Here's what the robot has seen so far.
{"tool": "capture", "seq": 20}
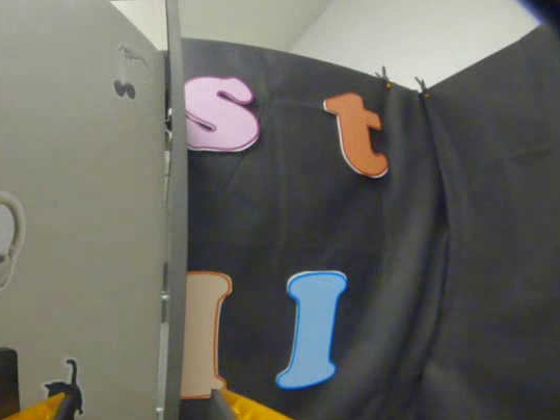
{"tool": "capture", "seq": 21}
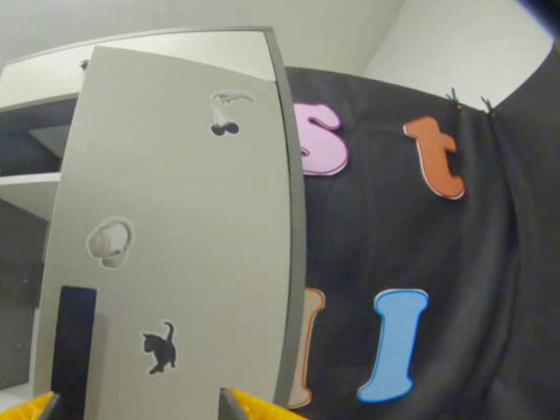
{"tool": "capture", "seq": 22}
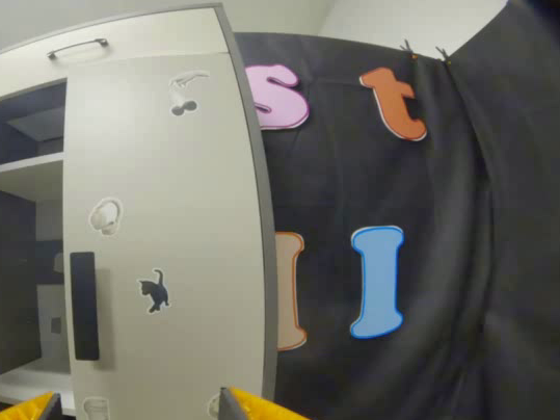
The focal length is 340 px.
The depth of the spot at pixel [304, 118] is 85.8 cm.
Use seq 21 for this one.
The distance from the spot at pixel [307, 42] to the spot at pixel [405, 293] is 179.8 cm.
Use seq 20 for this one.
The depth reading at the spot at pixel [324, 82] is 89.1 cm.
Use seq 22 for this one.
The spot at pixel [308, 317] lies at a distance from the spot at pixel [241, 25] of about 201.6 cm.
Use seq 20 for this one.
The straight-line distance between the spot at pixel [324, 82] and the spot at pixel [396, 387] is 95.1 cm.
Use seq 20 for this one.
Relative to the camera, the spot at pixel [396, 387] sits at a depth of 79.8 cm.
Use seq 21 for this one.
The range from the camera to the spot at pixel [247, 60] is 50.2 cm.
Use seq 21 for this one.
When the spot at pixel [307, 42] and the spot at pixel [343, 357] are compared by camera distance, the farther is the spot at pixel [307, 42].
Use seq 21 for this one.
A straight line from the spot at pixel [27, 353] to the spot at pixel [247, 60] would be 79.4 cm long.
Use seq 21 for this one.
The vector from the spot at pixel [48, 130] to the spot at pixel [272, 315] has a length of 56.7 cm.
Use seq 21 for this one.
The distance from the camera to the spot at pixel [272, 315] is 33.3 cm.
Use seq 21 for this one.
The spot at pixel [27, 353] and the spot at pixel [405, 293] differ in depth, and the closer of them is the spot at pixel [27, 353].
